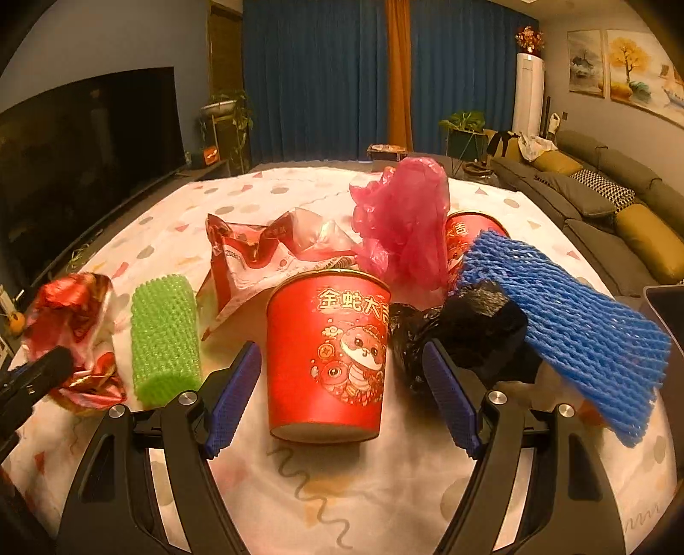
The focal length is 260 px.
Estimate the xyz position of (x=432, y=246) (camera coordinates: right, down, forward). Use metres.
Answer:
(0.066, -0.024, 0.179)

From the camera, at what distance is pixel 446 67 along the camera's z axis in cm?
205.2

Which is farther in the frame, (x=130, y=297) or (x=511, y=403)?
(x=130, y=297)

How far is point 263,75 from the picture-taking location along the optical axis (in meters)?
2.336

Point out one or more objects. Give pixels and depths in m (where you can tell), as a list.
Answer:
- dark television [81,158]
- scrunched pink plastic bag [402,222]: 0.183 m
- crumpled black plastic bag [462,329]: 0.105 m
- bright green foam-net sleeve [165,337]
- grey bin [667,299]
- torn red-and-white snack bag [261,256]: 0.183 m

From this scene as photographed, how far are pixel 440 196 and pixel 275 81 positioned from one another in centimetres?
327.0

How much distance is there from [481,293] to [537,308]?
44mm

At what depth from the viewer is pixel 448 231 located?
0.623 ft

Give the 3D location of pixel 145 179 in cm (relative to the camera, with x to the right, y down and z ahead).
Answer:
(-123.9, -63.9, 126.7)

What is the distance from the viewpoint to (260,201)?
38.4 centimetres

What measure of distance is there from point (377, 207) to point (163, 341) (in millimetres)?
179

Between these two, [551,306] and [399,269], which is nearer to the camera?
[551,306]

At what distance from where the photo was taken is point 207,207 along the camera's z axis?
389 mm

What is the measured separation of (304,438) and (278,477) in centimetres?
3.0

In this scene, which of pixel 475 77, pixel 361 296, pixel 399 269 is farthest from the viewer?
pixel 475 77

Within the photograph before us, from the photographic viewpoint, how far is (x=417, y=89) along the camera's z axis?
2292mm

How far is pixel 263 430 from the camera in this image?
0.128 meters

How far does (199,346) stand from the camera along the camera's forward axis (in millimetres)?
173
